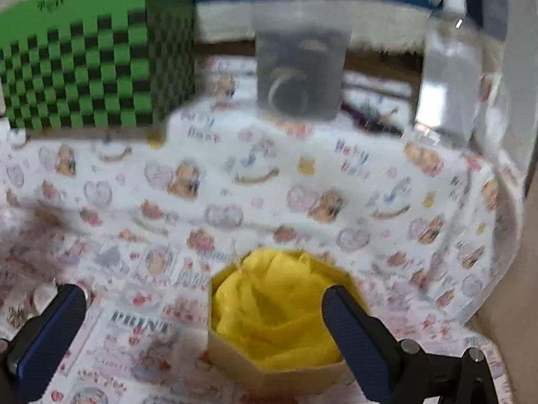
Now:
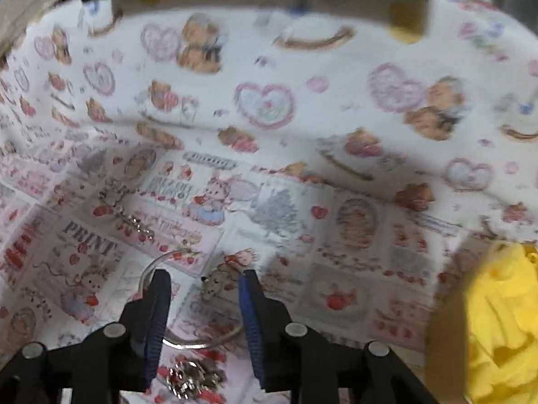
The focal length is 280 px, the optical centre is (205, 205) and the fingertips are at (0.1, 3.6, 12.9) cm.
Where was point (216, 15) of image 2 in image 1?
[72, 144]
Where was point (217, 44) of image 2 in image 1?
[73, 160]
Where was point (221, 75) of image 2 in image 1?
[76, 178]
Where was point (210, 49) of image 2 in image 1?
[70, 163]
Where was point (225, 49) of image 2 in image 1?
[77, 163]
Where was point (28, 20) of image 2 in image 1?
out of view
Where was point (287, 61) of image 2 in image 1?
[105, 168]
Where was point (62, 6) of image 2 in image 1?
out of view
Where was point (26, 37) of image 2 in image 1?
out of view
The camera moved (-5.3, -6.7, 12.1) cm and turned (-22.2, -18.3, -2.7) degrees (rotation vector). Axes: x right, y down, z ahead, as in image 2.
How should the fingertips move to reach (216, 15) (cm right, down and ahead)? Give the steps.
Match in image 1: (72, 144)
Lens distortion: too large to triangulate
Estimated depth ≈ 11.8 cm
Right of the camera ≈ 0.6 cm
Down from the camera ≈ -9.6 cm
Offset = (right, down, depth) - fingertips = (0.6, -9.6, 11.8) - (0.1, 3.6, 12.9) = (0.5, -13.2, -1.1) cm
Would the fingertips close on that exact spot? no
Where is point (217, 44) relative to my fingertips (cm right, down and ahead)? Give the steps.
Match in image 1: (73, 160)
Lens distortion: too large to triangulate
Estimated depth ≈ 13.2 cm
Right of the camera ≈ 0.6 cm
Down from the camera ≈ -8.6 cm
Offset = (right, down, depth) - fingertips = (0.6, -8.6, 13.2) - (0.1, 3.6, 12.9) = (0.5, -12.2, 0.3) cm
Would the fingertips close on that exact spot? no
